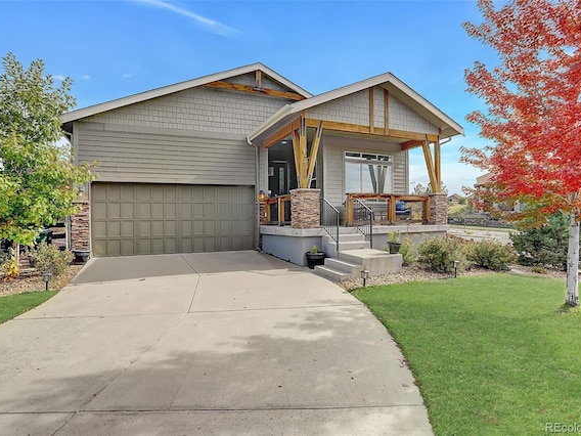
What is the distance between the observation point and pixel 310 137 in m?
12.0

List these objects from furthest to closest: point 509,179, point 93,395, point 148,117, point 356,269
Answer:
1. point 148,117
2. point 356,269
3. point 509,179
4. point 93,395

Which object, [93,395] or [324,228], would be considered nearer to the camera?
[93,395]

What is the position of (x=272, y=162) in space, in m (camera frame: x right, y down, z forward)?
(-0.80, -2.49, 14.36)

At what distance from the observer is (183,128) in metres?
11.0

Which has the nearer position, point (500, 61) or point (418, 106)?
point (500, 61)

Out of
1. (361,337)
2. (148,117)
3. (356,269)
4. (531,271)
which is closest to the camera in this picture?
(361,337)

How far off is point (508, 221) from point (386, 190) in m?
6.11

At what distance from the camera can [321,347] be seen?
3.96m

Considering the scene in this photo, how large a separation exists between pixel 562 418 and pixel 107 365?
4221mm

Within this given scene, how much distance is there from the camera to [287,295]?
6239 mm

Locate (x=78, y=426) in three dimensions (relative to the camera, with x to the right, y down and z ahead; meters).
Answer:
(-1.65, 1.62, 2.48)

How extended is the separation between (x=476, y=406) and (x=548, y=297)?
4720 millimetres

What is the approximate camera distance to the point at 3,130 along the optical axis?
729cm

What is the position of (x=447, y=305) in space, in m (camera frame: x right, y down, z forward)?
(2.62, 1.46, 5.45)

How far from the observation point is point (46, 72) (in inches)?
308

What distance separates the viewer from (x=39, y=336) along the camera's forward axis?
14.2ft

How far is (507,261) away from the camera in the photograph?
8.87m

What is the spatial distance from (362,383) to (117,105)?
10455mm

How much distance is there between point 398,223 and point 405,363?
7.78 meters

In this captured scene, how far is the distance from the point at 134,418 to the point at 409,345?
9.91ft

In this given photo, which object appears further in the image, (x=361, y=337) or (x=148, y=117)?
(x=148, y=117)

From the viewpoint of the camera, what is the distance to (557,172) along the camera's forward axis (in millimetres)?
4898
